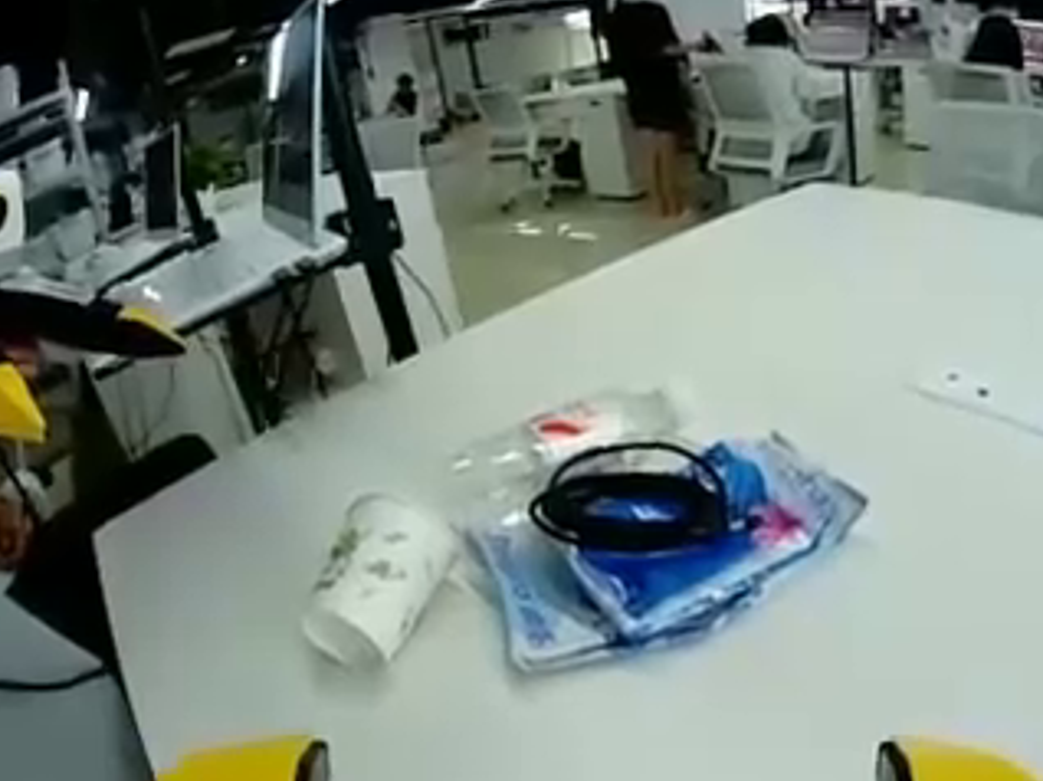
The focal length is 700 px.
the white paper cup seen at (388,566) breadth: 5.6 cm
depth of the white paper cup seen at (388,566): 35.2 cm
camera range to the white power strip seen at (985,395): 48.2 cm
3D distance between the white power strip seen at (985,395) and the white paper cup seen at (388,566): 45.0 cm
